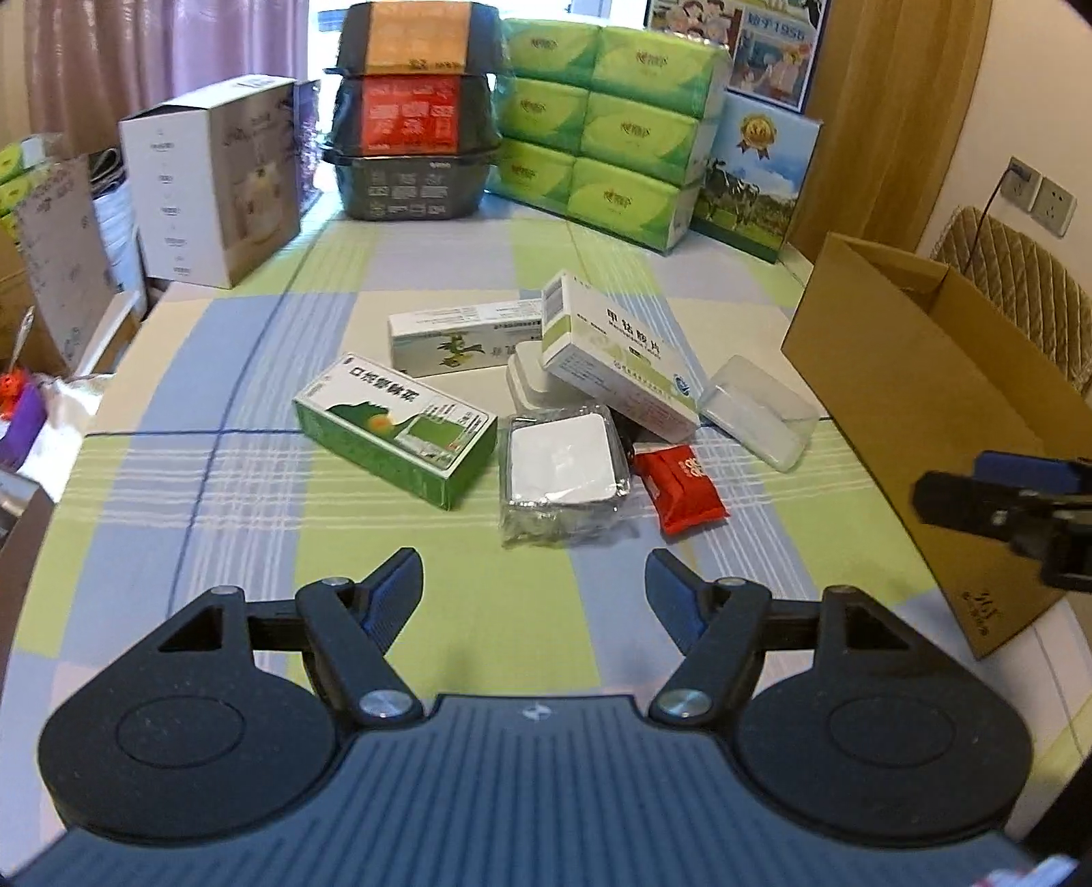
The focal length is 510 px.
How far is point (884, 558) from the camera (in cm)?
28.7
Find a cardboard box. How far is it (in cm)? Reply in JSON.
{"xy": [923, 374], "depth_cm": 28.0}
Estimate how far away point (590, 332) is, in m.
0.289
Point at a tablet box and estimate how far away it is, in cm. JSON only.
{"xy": [426, 441], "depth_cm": 27.6}
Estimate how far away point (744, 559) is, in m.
0.280
